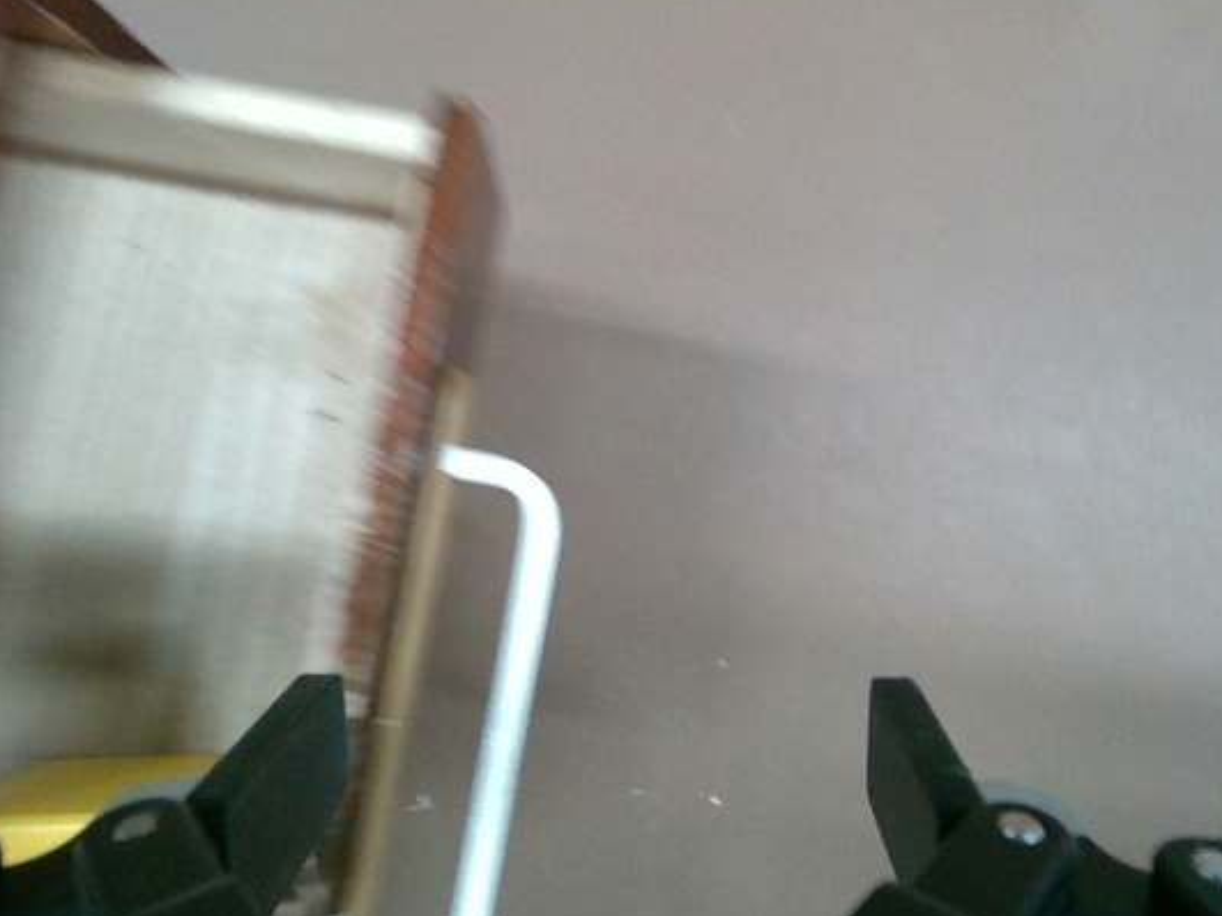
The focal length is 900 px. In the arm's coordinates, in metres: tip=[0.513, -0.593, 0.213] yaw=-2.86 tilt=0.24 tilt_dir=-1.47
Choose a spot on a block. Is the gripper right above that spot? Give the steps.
Block: at (58, 792)
Going straight down, the gripper lands at: (619, 609)
Offset right in the picture ≈ -0.135 m
Offset up in the picture ≈ -0.025 m
Picture right, in the arm's axes = (cos(yaw), sin(yaw)) = (cos(-2.86), sin(-2.86)) = (-0.961, -0.278)
Picture up, in the arm's axes = (-sin(yaw), cos(yaw)) = (0.278, -0.961)
Move = offset right * picture right + offset up * picture up = -0.135 * (-0.961, -0.278) + (-0.025) * (0.278, -0.961) = (0.123, 0.062) m
Target = tip + move = (0.513, -0.593) + (0.123, 0.062) = (0.636, -0.531) m
Distance to move = sqrt(0.123^2 + 0.062^2) = 0.138 m
Lined up (within 0.02 m)? 0.138 >= 0.02, so no
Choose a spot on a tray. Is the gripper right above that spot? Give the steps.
Tray: at (173, 401)
Going straight down, the gripper lands at: (619, 609)
Offset right in the picture ≈ -0.126 m
Offset up in the picture ≈ 0.073 m
Picture right, in the arm's axes = (cos(yaw), sin(yaw)) = (cos(-2.86), sin(-2.86)) = (-0.961, -0.278)
Picture up, in the arm's axes = (-sin(yaw), cos(yaw)) = (0.278, -0.961)
Move = offset right * picture right + offset up * picture up = -0.126 * (-0.961, -0.278) + 0.073 * (0.278, -0.961) = (0.141, -0.035) m
Target = tip + move = (0.513, -0.593) + (0.141, -0.035) = (0.654, -0.628) m
Distance to move = sqrt(0.141^2 + (-0.035)^2) = 0.145 m
Lined up (within 0.02 m)? 0.145 >= 0.02, so no
